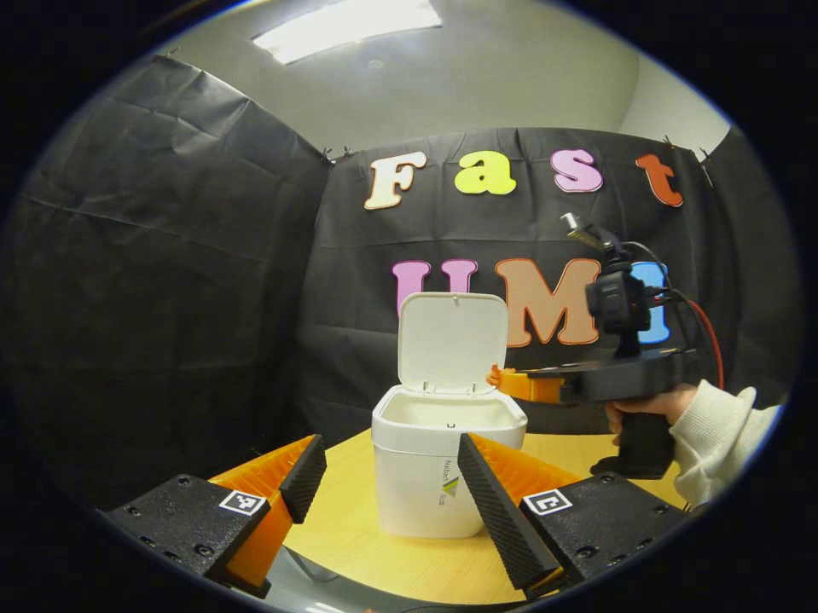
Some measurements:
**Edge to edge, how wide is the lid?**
18 cm

